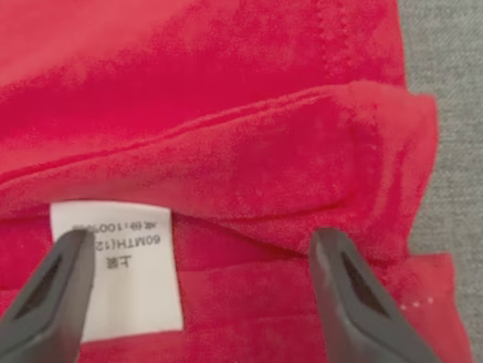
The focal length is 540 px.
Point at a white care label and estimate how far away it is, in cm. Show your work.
Location: (135, 302)
Opposite edges: (108, 201), (123, 335)
Span in the image = √((123 - 108)² + (335 - 201)²) = 135 px
Actual span ≈ 2.8 cm
Distance from the camera = focal length × actual span / span in the image = 540 × 2.8 / 135 = 11.2 cm
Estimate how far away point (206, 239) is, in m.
0.117
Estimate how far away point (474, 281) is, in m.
0.114
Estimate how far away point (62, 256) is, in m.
0.097
